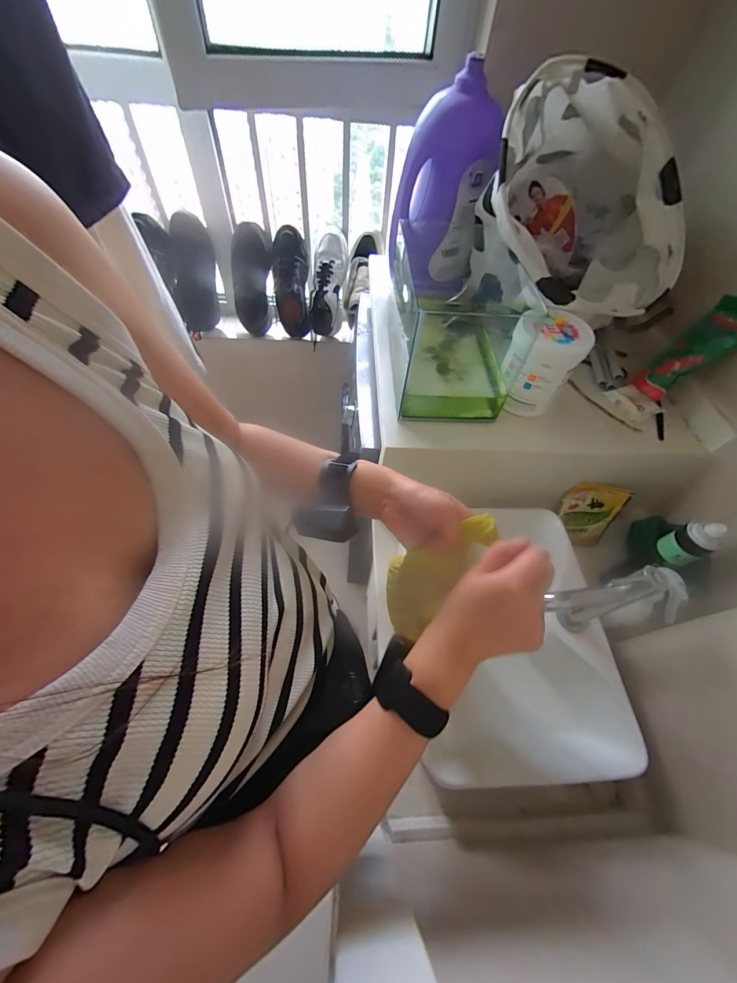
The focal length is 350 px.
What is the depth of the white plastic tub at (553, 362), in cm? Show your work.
Opposite edges: (566, 311), (515, 414)
Real span across the line of sight ≈ 20.3 cm
Apparent span = √((566 − 515)² + (414 − 311)²) = 115 px
Depth = focal length × real span ÷ apparent span = 350 × 20.3 ÷ 115 = 61.8 cm
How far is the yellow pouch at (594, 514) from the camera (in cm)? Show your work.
Opposite edges: (617, 487), (574, 545)
Real span across the line of sight ≈ 15.2 cm
Apparent span = √((617 − 574)² + (545 − 487)²) = 72 px
Depth = focal length × real span ÷ apparent span = 350 × 15.2 ÷ 72 = 73.9 cm
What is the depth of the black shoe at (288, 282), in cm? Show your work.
Opposite edges: (290, 225), (290, 337)
Real span across the line of sight ≈ 35.2 cm
Apparent span = 337 − 225 = 112 px
Depth = focal length × real span ÷ apparent span = 350 × 35.2 ÷ 112 = 110.0 cm
